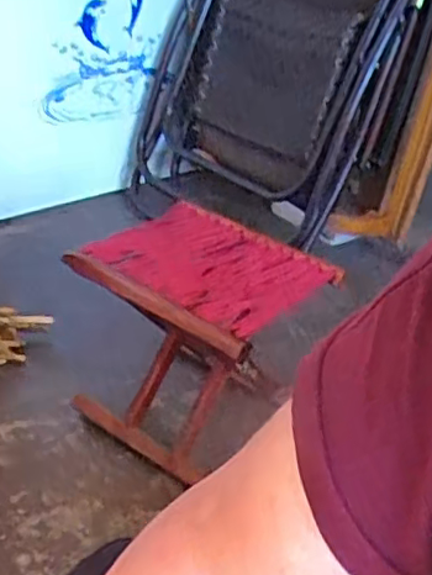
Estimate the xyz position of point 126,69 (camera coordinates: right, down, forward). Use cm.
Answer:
(-22.3, -54.5, 179.8)

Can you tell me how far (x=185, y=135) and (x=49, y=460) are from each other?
3.441 ft

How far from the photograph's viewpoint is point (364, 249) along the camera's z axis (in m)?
1.577

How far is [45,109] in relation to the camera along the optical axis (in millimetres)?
1670

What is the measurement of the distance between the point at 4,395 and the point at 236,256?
505 millimetres

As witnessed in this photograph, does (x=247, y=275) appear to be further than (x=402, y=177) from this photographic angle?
No

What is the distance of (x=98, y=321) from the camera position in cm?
203.2

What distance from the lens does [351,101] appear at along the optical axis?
139.1 centimetres

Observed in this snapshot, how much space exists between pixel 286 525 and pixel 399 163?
1320 mm

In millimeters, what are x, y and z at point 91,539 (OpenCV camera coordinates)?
(-164, 336, 942)

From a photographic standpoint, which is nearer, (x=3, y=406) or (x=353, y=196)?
(x=3, y=406)

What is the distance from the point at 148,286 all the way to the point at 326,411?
65.8 cm

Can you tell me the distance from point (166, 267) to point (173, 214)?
194mm

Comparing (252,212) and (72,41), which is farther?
(252,212)

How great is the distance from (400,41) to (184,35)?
704 millimetres

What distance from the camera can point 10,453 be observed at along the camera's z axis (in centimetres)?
110.3

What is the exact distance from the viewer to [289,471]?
0.929 feet

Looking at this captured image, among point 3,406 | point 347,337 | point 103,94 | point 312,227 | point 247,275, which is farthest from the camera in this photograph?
point 103,94

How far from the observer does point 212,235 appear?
42.29 inches

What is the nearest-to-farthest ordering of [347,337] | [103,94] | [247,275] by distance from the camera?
[347,337]
[247,275]
[103,94]

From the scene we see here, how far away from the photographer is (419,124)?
1474mm

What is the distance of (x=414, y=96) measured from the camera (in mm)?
1437

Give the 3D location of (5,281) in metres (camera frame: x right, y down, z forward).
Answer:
(-0.530, -0.013, 1.816)
